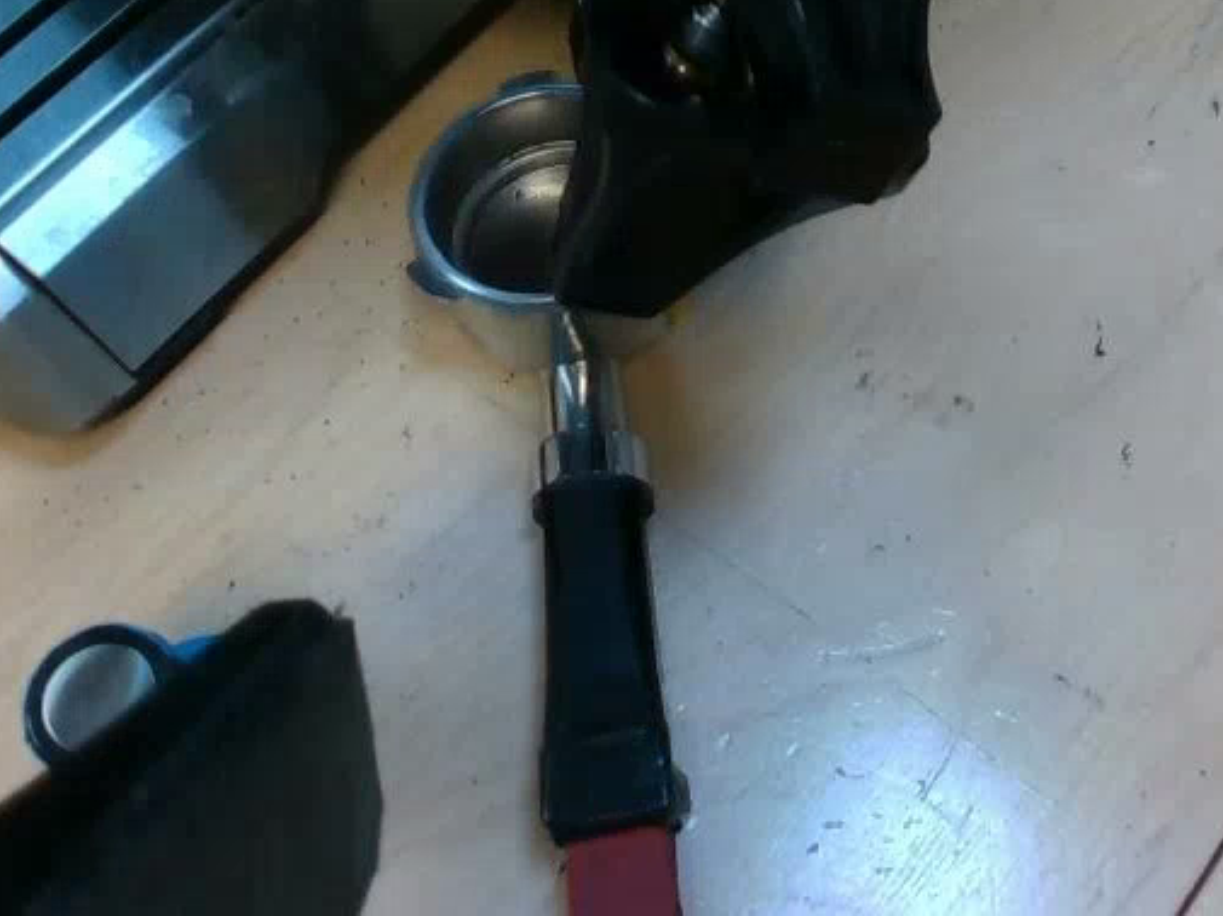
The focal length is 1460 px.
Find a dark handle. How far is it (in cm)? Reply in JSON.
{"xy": [611, 781], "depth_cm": 27.3}
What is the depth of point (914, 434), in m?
0.336
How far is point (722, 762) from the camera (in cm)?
30.3
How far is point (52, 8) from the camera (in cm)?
30.9
